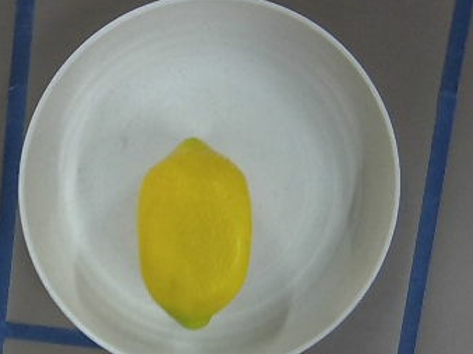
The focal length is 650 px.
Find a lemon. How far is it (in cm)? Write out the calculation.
Location: (193, 209)
Endpoints: (194, 137), (194, 328)
Apparent size = 328 − 137 = 191 px
Physical size ≈ 9.8 cm
Depth = focal length × physical size / apparent size = 650 × 9.8 / 191 = 33.4 cm
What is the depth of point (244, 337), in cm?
36.7
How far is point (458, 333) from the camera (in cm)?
37.7
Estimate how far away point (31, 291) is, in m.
0.372
